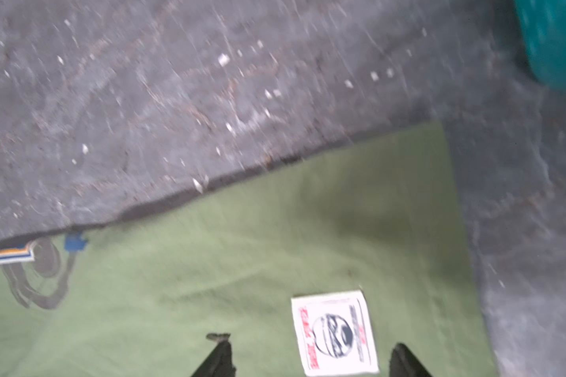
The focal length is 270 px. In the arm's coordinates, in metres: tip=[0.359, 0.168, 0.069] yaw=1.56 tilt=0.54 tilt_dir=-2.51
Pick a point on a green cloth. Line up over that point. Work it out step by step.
Green cloth: at (348, 221)
Going straight down, the gripper lands at: (345, 295)
Error right in the picture ≈ 0.002 m
Error up in the picture ≈ 0.038 m
Picture right, in the arm's axes = (cos(yaw), sin(yaw)) = (cos(1.56), sin(1.56)) = (0.011, 1.000)
Picture up, in the arm's axes = (-sin(yaw), cos(yaw)) = (-1.000, 0.011)
Move = error right × picture right + error up × picture up = 0.002 × (0.011, 1.000) + 0.038 × (-1.000, 0.011) = (-0.038, 0.002) m
New position = tip + move = (0.359, 0.168) + (-0.038, 0.002) = (0.321, 0.170) m
Distance to move = √((-0.038)² + 0.002²) = 0.038 m
Lined up before moving (within 0.02 m)? 0.038 ≥ 0.02, so no
